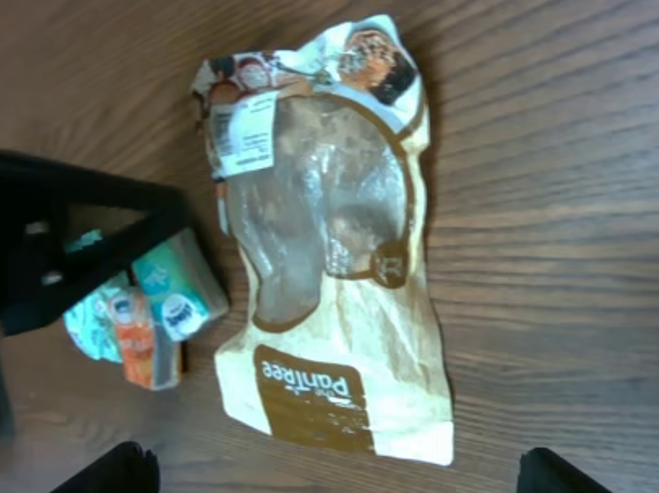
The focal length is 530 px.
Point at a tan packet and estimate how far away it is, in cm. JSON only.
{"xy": [314, 111], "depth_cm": 25.2}
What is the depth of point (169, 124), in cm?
36.9
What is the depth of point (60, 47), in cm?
43.9
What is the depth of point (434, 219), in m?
0.260
